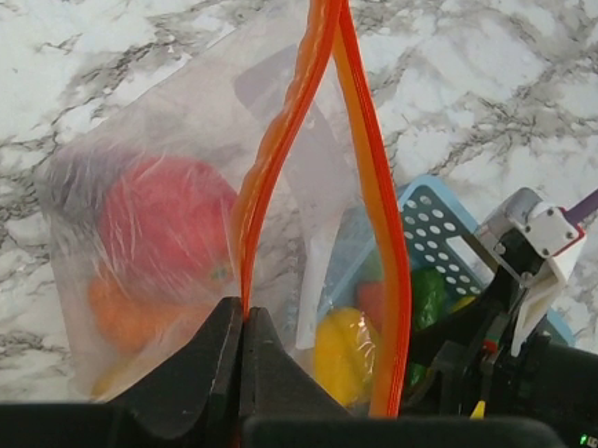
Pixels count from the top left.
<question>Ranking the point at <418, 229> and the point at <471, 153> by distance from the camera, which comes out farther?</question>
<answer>The point at <471, 153>, it's more distant.</answer>
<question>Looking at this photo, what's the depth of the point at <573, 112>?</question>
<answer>I'd say 61.2 cm.</answer>
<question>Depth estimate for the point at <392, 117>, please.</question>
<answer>Depth: 49.7 cm.</answer>
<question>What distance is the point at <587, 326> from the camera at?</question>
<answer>Roughly 58.8 cm from the viewpoint.</answer>
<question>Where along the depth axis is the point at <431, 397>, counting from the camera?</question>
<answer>About 28.4 cm from the camera.</answer>
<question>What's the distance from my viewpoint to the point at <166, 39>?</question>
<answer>The camera is 40.7 cm from the point at <166, 39>.</answer>
